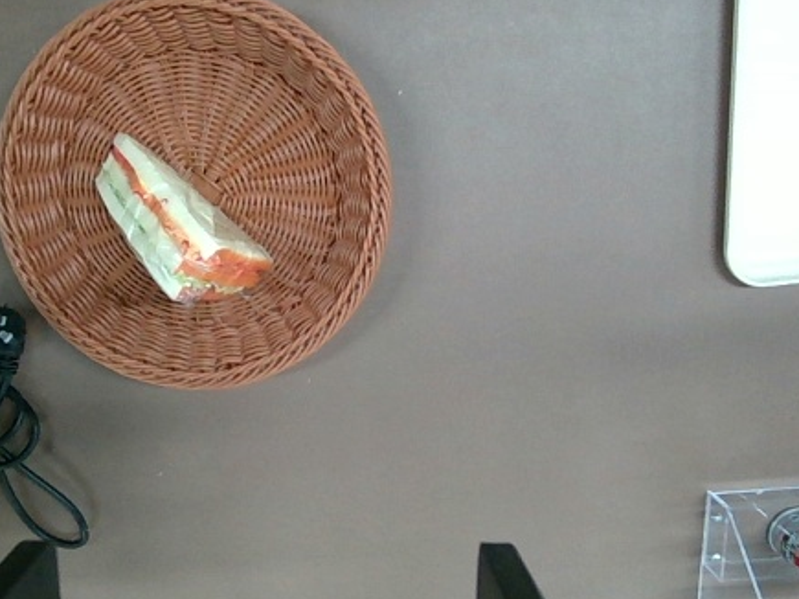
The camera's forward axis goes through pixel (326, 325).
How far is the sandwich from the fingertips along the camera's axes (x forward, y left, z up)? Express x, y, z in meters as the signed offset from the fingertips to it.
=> (0.314, 0.086, 0.122)
